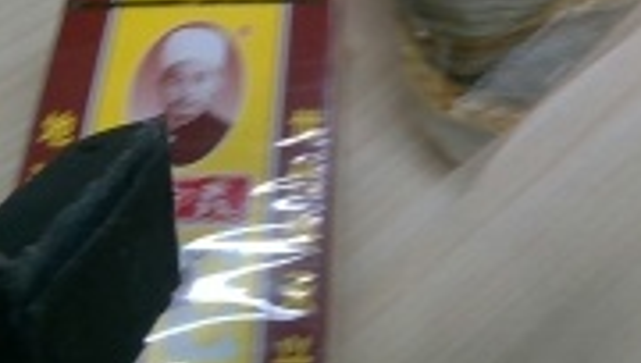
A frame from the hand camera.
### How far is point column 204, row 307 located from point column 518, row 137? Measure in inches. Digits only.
3.1

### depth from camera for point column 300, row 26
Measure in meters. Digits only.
0.157

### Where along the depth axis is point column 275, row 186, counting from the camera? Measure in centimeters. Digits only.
14.2

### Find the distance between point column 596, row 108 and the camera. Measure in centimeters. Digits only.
17.2

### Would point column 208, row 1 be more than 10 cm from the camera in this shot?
Yep

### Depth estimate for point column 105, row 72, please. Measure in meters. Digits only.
0.157

